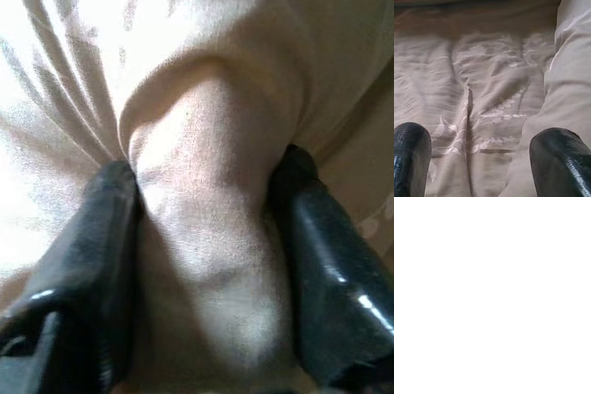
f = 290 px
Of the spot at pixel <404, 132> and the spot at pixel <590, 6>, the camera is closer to the spot at pixel <404, 132>.
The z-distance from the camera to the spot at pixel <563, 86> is 34.3cm.
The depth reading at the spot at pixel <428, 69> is 51.3cm.
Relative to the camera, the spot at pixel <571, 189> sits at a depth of 7.2cm.
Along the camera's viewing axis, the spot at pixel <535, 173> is 10.4cm out.
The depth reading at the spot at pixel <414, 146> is 7.9cm.
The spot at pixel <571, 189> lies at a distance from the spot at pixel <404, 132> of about 5.0cm.
